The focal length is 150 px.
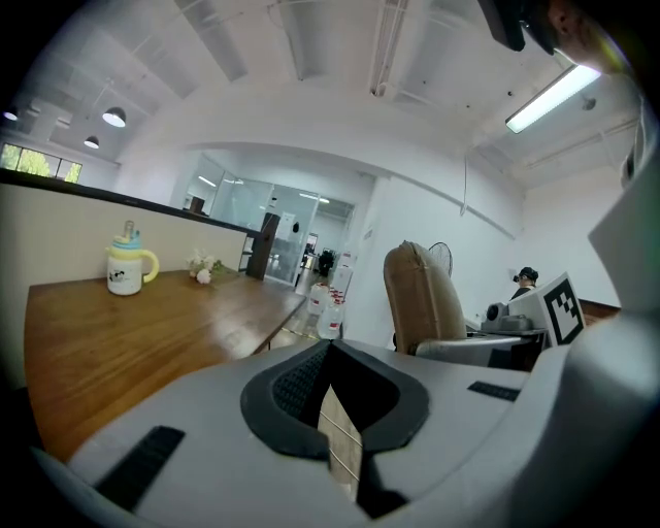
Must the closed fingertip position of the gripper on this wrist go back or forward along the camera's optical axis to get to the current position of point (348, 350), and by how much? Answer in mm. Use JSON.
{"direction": "back", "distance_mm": 22}

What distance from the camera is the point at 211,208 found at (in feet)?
9.953

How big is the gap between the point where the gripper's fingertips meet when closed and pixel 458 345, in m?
0.083

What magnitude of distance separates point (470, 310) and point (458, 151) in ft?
7.309

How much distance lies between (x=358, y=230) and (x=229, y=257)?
2876mm

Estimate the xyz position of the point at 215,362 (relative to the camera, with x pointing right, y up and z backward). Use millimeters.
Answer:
(-239, -204, -244)

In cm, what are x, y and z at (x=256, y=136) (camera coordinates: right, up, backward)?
(-100.5, 171.0, -162.3)

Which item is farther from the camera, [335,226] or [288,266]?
[335,226]

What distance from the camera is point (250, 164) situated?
10.829 feet

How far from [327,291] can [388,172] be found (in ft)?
6.084

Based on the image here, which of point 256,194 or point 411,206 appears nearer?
point 411,206

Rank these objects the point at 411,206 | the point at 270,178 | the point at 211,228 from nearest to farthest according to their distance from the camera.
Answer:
the point at 211,228 → the point at 411,206 → the point at 270,178

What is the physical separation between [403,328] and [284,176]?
4153 mm

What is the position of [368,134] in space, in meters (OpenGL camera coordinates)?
(0.462, 1.598, -1.568)

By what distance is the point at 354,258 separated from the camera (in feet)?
9.395

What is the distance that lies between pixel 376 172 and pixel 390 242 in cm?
90.7

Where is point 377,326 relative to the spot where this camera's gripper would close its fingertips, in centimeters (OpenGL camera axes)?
(53.7, -67.9, -159.2)

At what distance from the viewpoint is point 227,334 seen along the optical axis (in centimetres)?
34.5

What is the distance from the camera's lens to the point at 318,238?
4065mm

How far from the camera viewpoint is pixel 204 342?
28.1 centimetres

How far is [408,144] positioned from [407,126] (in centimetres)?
33.2

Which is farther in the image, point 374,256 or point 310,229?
point 310,229

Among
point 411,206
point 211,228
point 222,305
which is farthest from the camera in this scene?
point 411,206

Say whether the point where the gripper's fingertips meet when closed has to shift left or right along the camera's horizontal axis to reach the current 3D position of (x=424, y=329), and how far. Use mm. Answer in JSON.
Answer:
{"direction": "right", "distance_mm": 65}

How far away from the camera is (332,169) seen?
3.348m

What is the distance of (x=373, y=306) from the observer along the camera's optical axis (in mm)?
1701

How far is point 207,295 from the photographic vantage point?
494mm
